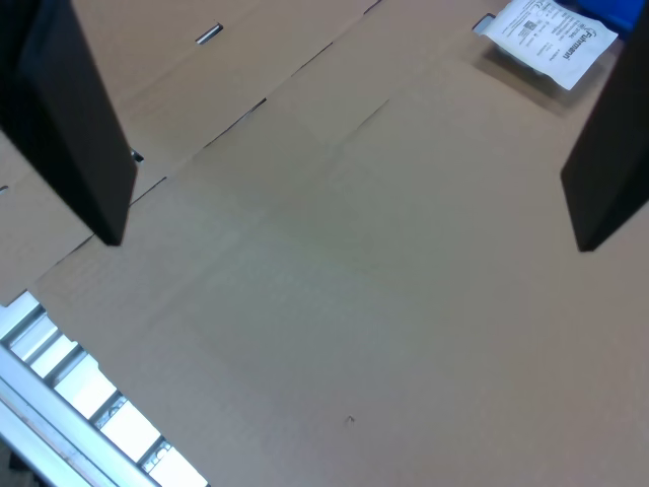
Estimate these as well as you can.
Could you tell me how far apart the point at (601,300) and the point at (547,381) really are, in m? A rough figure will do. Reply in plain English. From the point at (601,300) to the point at (547,381) it is 0.07 metres.
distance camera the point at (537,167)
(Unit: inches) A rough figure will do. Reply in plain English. The point at (537,167) has a depth from the camera of 19 inches.
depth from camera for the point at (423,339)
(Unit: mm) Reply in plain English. From the viewpoint of this photo, the point at (423,339) is 402 millimetres away.
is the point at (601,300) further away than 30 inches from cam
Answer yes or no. no
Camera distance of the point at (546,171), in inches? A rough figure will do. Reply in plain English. The range from the camera to the point at (546,171) is 18 inches.
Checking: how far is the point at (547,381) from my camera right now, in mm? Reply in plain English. From where the picture was taken, the point at (547,381) is about 392 millimetres away.
